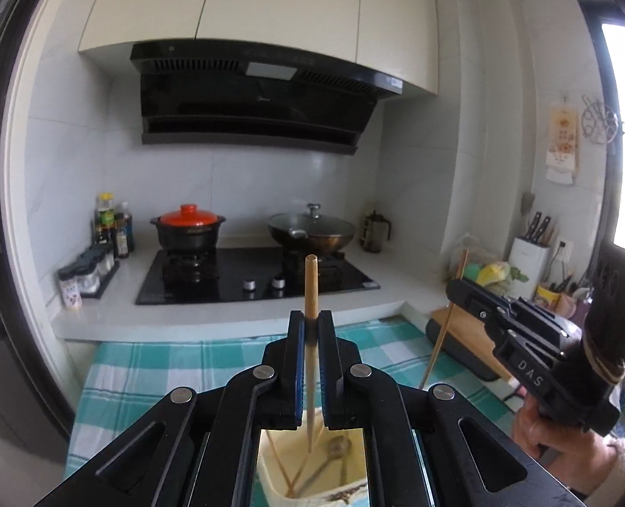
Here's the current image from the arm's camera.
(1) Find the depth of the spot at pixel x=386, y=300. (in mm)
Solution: 792
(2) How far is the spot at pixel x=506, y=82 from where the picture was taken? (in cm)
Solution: 68
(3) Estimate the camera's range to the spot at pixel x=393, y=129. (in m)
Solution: 1.12
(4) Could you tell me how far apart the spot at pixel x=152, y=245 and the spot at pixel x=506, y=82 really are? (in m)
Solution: 1.61
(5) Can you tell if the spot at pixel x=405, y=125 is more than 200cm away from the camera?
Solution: no
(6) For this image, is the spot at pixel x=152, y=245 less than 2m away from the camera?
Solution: yes
